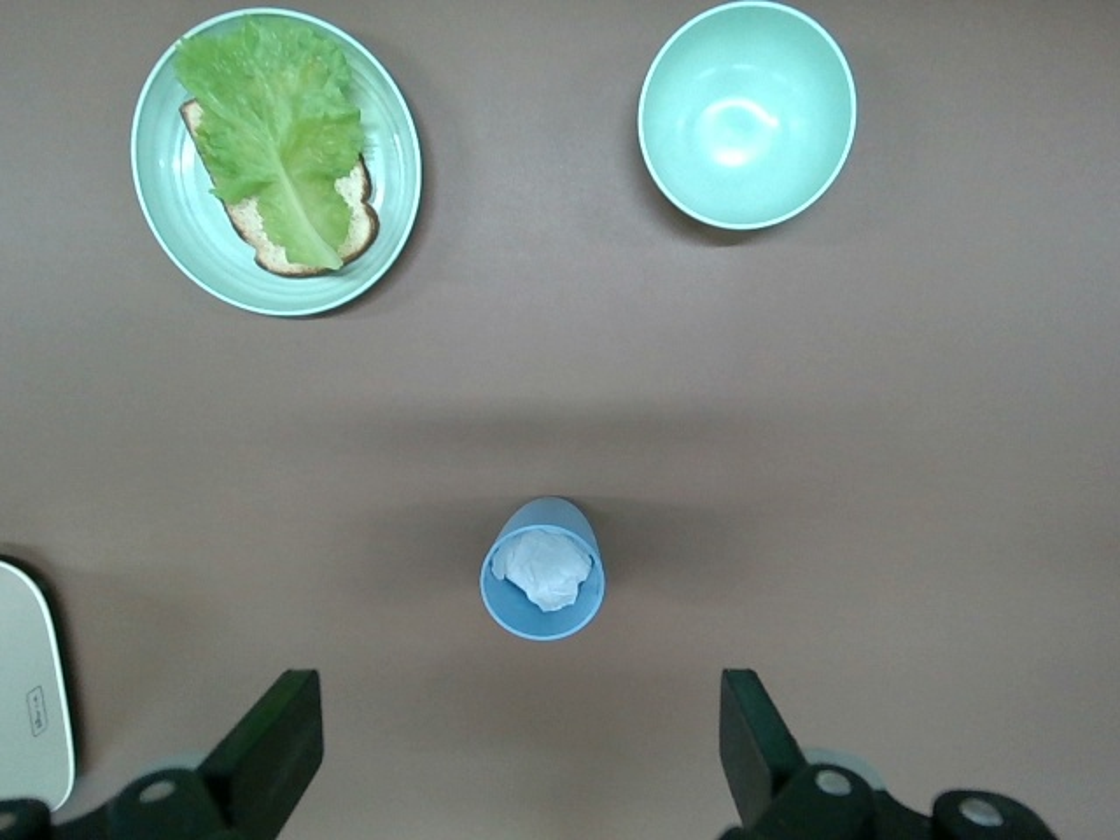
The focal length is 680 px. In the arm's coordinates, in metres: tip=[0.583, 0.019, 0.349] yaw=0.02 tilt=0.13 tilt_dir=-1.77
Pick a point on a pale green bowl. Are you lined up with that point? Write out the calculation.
Pale green bowl: pixel (748, 91)
Spot straight below the gripper: (565, 407)
Gap right in the image ≈ 0.125 m
Gap up in the image ≈ 0.217 m
Image right, in the arm's axes = (cos(yaw), sin(yaw)) = (cos(0.02), sin(0.02)) = (1.000, 0.020)
Image up, in the arm's axes = (-sin(yaw), cos(yaw)) = (-0.020, 1.000)
Move = gap right × image right + gap up × image up = 0.125 × (1.000, 0.020) + 0.217 × (-0.020, 1.000) = (0.121, 0.220) m
New position = tip + move = (0.583, 0.019) + (0.121, 0.220) = (0.704, 0.239) m
Distance to move = √(0.121² + 0.220²) = 0.251 m
Lined up (within 0.02 m)? 0.251 ≥ 0.02, so no
